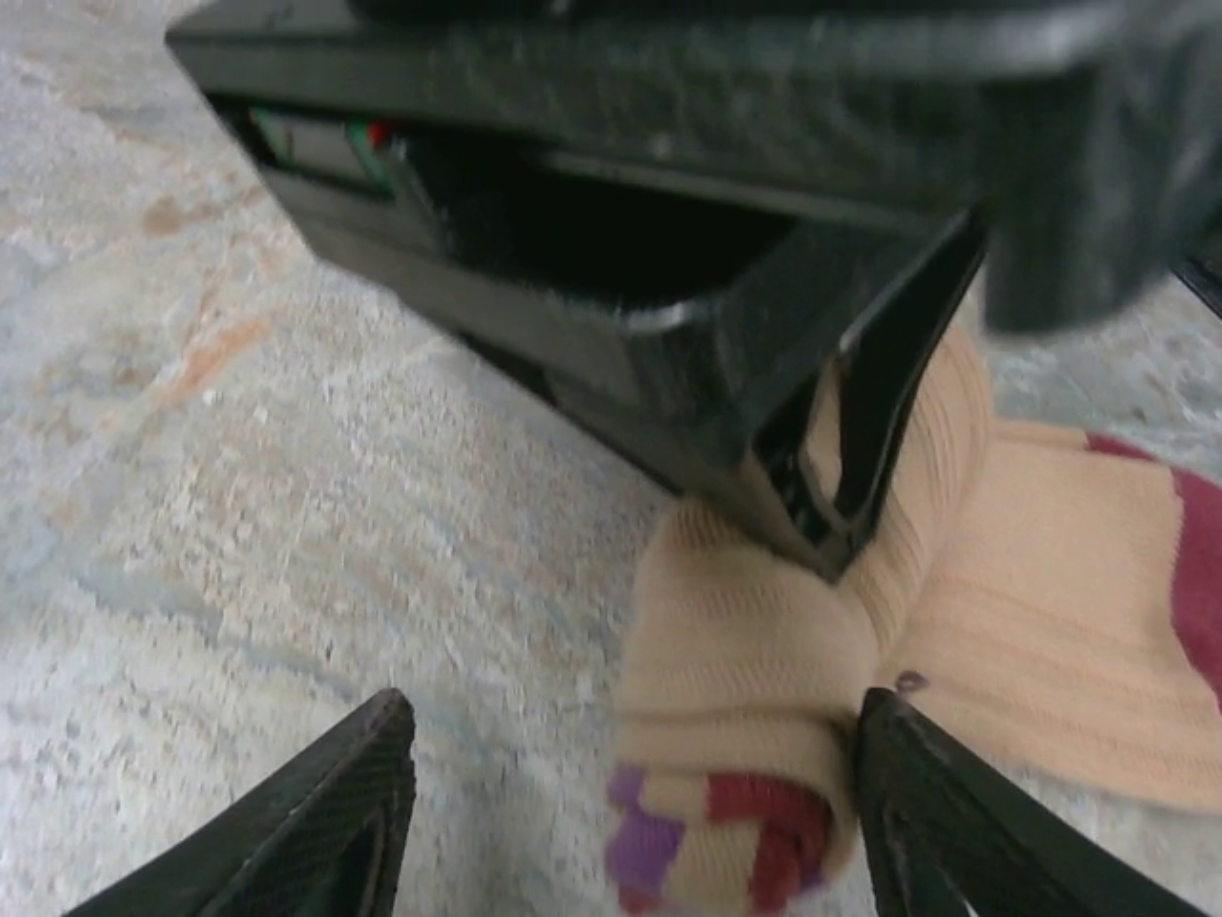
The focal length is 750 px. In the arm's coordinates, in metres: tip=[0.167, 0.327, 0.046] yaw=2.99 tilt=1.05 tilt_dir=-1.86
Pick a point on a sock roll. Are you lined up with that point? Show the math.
Sock roll: pixel (736, 765)
Going straight down, the gripper lands at: (634, 732)
Offset right in the image ≈ 0.015 m
Offset up in the image ≈ -0.003 m
Image right, in the arm's axes = (cos(yaw), sin(yaw)) = (cos(2.99), sin(2.99)) = (-0.989, 0.151)
Image up, in the arm's axes = (-sin(yaw), cos(yaw)) = (-0.151, -0.989)
Move = offset right * image right + offset up * image up = 0.015 * (-0.989, 0.151) + (-0.003) * (-0.151, -0.989) = (-0.014, 0.005) m
Target = tip + move = (0.167, 0.327) + (-0.014, 0.005) = (0.153, 0.332) m
Length of the move = sqrt((-0.014)^2 + 0.005^2) = 0.015 m
Lined up (within 0.02 m)? 0.015 < 0.02, so yes
